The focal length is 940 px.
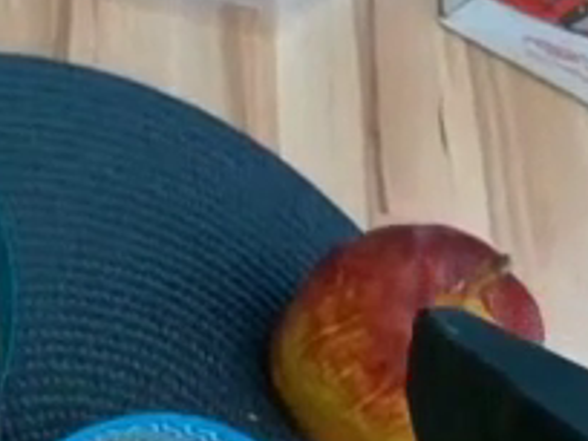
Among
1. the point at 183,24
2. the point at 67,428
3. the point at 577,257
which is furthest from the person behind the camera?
the point at 577,257

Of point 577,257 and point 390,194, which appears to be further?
point 577,257

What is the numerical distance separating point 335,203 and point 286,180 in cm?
2.6

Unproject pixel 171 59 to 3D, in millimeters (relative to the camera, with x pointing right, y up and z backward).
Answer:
(-49, 64, -362)

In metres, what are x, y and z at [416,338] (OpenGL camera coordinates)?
(0.014, -0.014, -0.113)

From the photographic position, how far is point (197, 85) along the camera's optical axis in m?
0.37

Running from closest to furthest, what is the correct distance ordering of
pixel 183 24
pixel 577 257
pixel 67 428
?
pixel 67 428, pixel 183 24, pixel 577 257

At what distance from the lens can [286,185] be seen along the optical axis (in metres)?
0.37

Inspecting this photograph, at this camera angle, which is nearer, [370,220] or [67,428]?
[67,428]

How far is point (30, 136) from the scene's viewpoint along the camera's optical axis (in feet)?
1.02

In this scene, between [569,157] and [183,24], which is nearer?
[183,24]

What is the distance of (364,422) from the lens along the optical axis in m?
0.30

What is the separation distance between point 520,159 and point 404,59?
0.08 metres

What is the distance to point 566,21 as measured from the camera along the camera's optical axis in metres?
0.45

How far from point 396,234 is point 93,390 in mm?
107

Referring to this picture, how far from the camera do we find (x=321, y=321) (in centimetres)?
29.6

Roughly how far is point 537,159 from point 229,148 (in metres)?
0.18

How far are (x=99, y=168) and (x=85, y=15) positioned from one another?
0.06 meters

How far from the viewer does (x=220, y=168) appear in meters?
0.36

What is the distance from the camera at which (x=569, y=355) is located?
0.44 metres

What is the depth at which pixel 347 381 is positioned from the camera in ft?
0.95

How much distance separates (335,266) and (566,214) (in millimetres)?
212

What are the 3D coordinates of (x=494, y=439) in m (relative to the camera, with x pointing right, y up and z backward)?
(0.018, -0.020, -0.093)
